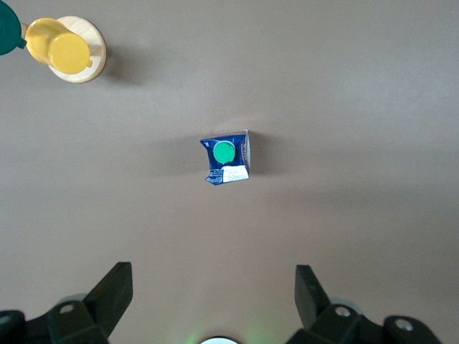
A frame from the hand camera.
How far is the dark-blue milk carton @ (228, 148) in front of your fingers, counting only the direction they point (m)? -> 0.252 m
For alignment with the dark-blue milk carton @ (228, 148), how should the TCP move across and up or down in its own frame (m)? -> Right by 0.005 m / up by 0.079 m
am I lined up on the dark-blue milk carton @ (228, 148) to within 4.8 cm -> No
